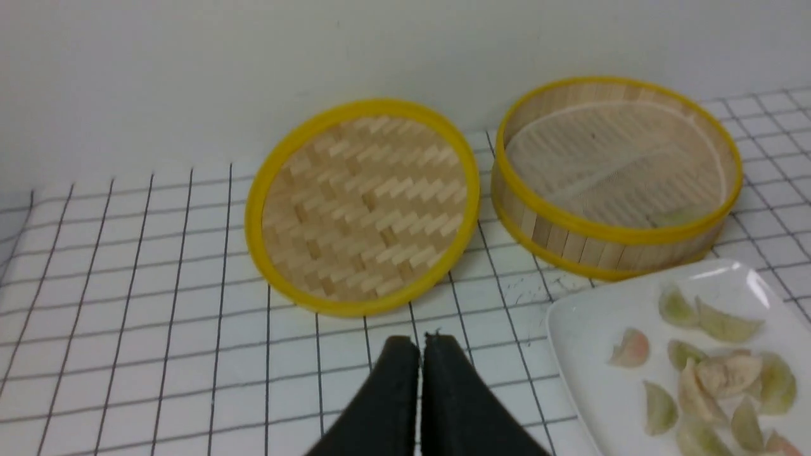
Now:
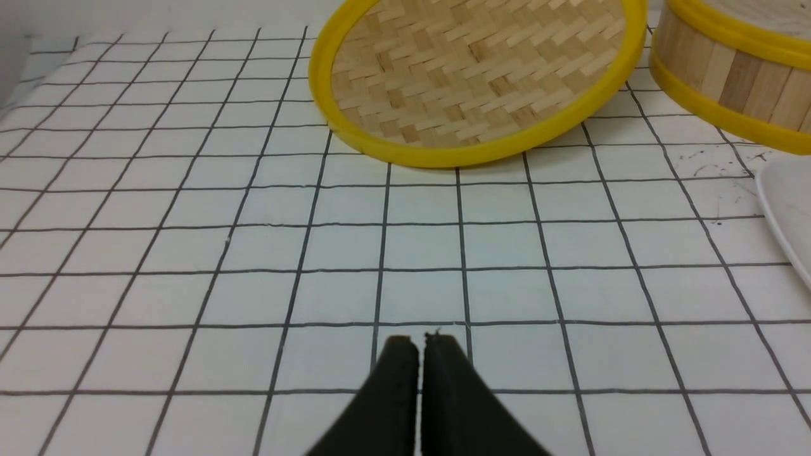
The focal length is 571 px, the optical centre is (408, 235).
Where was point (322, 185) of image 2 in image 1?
[270, 340]
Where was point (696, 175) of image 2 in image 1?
[517, 302]
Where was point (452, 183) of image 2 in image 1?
[362, 328]
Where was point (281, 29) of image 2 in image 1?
[210, 169]
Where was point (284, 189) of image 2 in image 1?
[244, 347]
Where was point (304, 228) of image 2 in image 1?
[264, 384]
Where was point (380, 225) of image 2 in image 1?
[316, 374]
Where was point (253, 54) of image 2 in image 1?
[191, 202]
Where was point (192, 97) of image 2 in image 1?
[153, 258]
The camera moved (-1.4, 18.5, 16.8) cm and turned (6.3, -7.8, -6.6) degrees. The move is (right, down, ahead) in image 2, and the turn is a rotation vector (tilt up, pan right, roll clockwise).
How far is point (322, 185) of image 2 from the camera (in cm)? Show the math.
In image 1: (270, 340)
Lens distortion: small
Without the rotation = (270, 340) rotated by (-6.3, 7.8, 6.6) degrees = (333, 391)
Disparity in y = 391 - 185 = 206 px
Pixels from centre = 391 - 235 = 156 px
Depth = (focal length × move down - pixels from centre × move ahead) / disparity = (571 × 18.5 - 156 × 16.8) / 206 = (10563.5 - 2620.8) / 206 = 7942.7 / 206 = 38.6 cm
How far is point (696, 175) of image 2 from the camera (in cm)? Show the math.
In image 1: (517, 302)
Lens distortion: small
Without the rotation = (517, 302) rotated by (-6.3, 7.8, 6.6) degrees = (591, 388)
Disparity in y = 388 - 175 = 213 px
Pixels from centre = 388 - 235 = 153 px
Depth = (focal length × move down - pixels from centre × move ahead) / disparity = (571 × 18.5 - 153 × 16.8) / 213 = (10563.5 - 2570.4) / 213 = 7993.1 / 213 = 37.5 cm
